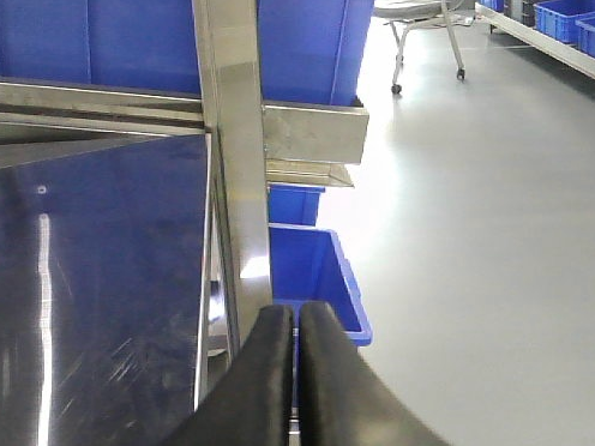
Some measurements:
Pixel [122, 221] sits 47 centimeters from the camera.
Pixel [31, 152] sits 59 centimeters from the camera.
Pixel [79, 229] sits 46 centimeters from the camera.
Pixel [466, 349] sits 145 centimeters from the camera.
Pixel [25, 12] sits 65 centimeters from the camera.
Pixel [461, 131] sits 269 centimeters from the camera.
